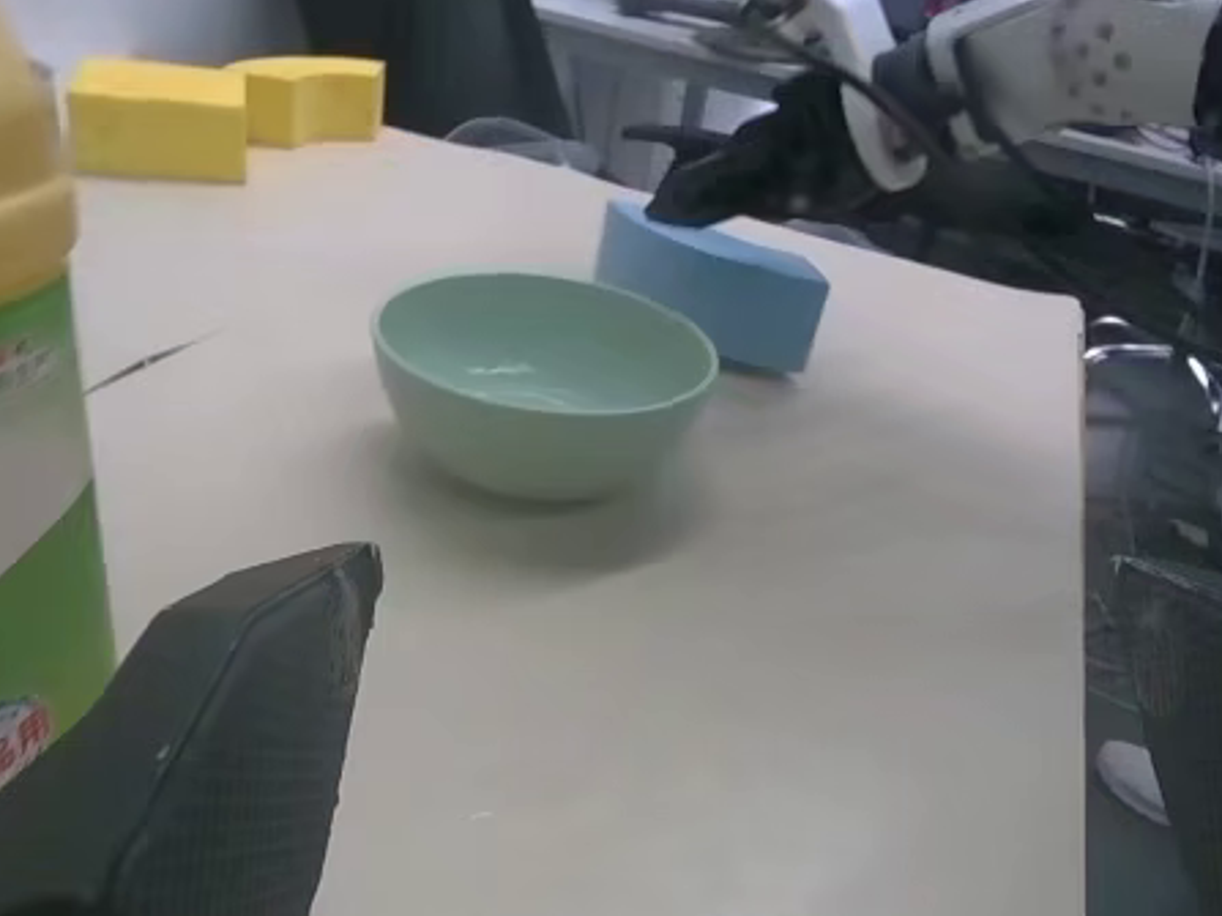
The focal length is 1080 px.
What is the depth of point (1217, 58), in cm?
37.3
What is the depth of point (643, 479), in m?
0.43
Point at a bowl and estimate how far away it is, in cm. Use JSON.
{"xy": [542, 373], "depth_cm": 45.1}
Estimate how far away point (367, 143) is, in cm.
79.2
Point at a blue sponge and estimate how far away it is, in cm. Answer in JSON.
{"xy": [728, 285], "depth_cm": 50.1}
